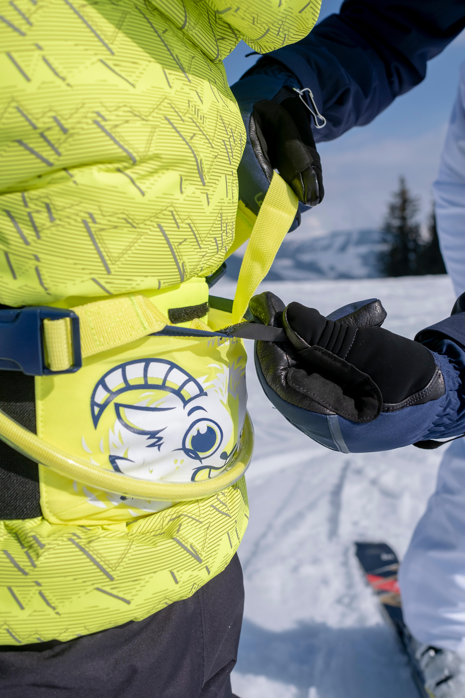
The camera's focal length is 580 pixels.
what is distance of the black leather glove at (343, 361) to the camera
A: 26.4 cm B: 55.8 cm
B
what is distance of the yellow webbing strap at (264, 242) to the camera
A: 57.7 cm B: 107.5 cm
A
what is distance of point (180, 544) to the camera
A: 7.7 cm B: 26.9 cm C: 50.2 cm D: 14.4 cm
C
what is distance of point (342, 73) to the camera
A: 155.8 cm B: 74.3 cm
B
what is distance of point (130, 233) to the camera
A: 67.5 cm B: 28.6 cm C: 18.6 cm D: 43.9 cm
D
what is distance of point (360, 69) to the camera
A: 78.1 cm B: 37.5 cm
A
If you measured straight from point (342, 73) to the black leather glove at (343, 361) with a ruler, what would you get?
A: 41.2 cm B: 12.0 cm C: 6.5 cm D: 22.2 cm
A
